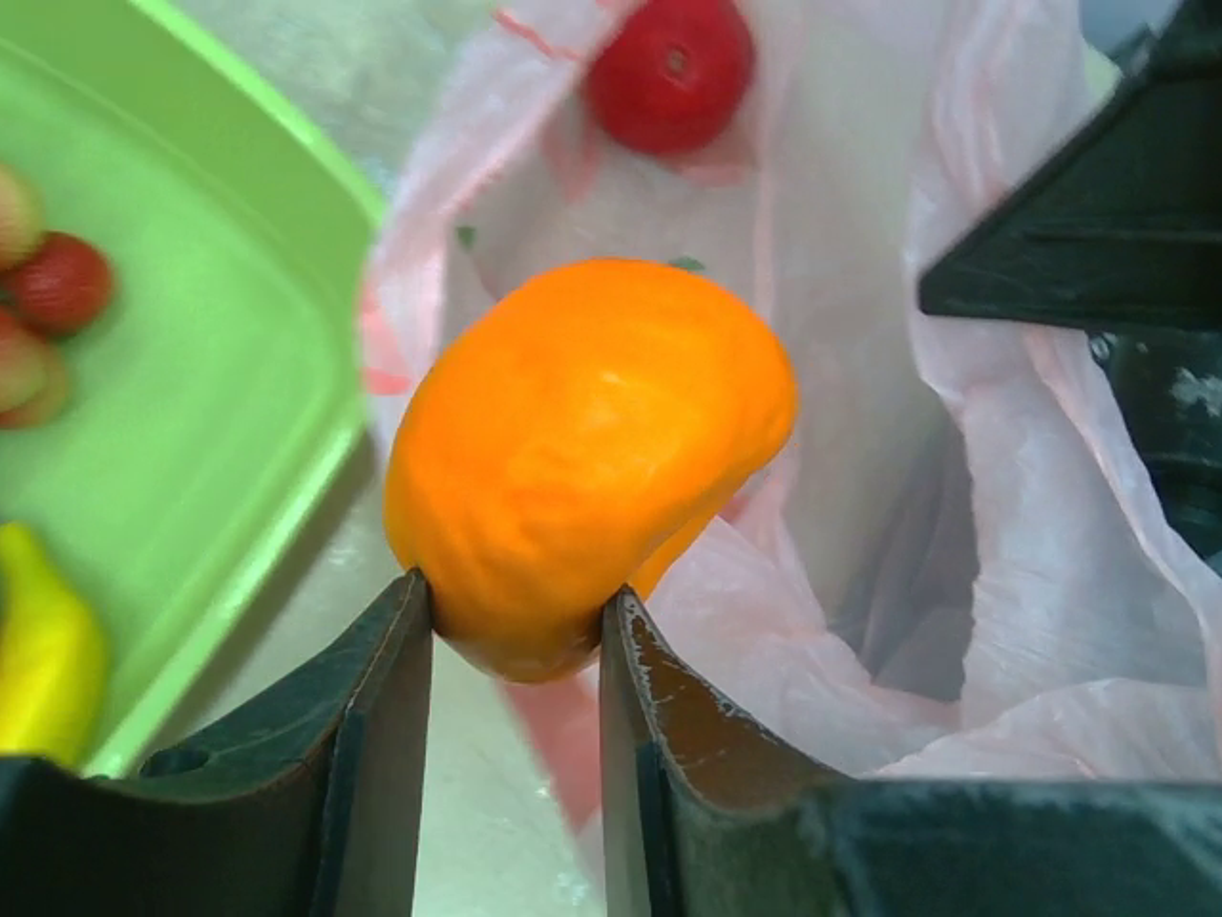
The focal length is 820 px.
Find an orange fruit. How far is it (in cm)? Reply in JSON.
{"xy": [602, 405], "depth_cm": 14.2}
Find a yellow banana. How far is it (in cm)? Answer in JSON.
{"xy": [35, 711], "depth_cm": 26.0}
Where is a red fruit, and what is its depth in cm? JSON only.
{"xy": [671, 75], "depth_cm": 32.2}
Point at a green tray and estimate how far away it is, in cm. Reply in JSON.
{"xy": [170, 482], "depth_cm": 31.3}
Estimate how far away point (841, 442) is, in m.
0.389
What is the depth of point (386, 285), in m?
0.200
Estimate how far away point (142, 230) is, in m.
0.325
